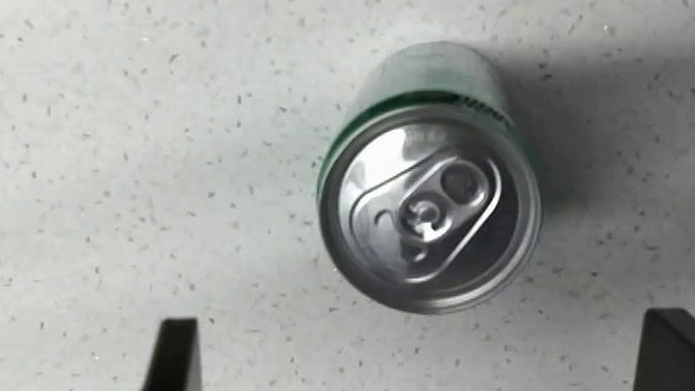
Question: depth from camera for the surface at [588, 336]
Measure in centimeters. Tell me briefly.
Answer: Its depth is about 32.0 centimeters.

Question: Tell me: the surface at [689, 374] or the surface at [30, 339], which is nearer the camera? Tell me briefly.
Answer: Closer: the surface at [689, 374]

Question: Measure the surface at [689, 374] to the surface at [591, 104], straight line. Measure in centimeters. Tell me briefly.
Answer: The distance is about 16.4 centimeters.

Question: I want to know how far the surface at [591, 104] is from the camera. Measure in centimeters. Tell me briefly.
Answer: That's 29.4 centimeters.

Question: Give me the depth of the surface at [251, 295]. Measure in centimeters. Tell me briefly.
Answer: It's roughly 32.9 centimeters from the lens.

Question: Determine the distance from the surface at [588, 336] to the surface at [251, 295]. Measure in centimeters. Tell me briefly.
Answer: Looks like 13.2 centimeters.

